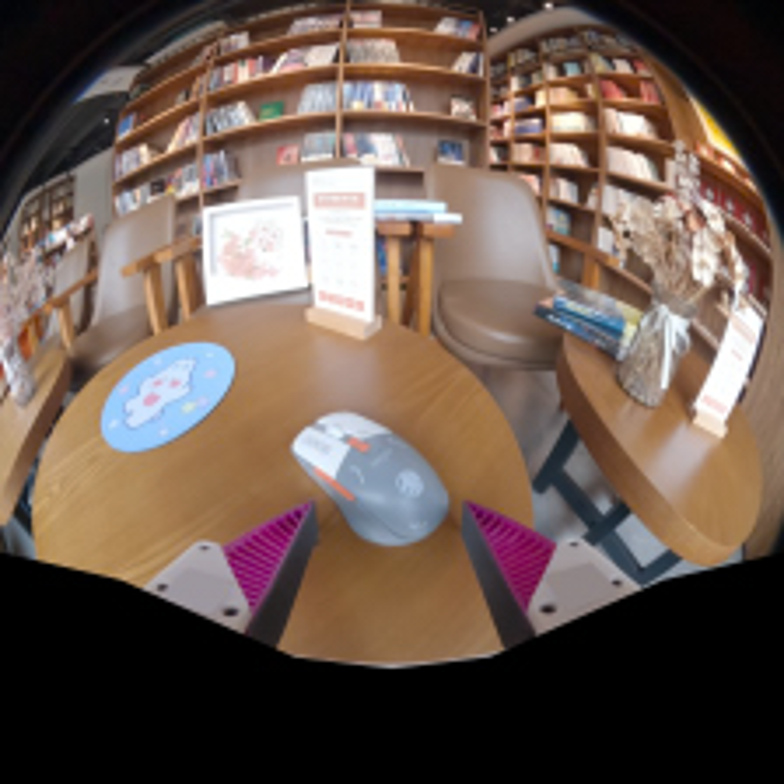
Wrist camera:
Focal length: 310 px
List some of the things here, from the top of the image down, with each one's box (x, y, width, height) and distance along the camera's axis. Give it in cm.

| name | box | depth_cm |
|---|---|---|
| book | [438, 140, 28, 24] | 141.7 |
| book | [276, 144, 25, 20] | 142.1 |
| brown leather chair | [424, 164, 140, 207] | 93.2 |
| menu sign stand | [304, 168, 78, 172] | 30.3 |
| white framed picture | [203, 196, 105, 108] | 70.8 |
| book | [550, 280, 94, 63] | 41.5 |
| book | [536, 298, 90, 62] | 45.3 |
| round blue mouse pad | [102, 343, 132, 109] | 28.7 |
| gray computer mouse | [290, 413, 158, 133] | 18.0 |

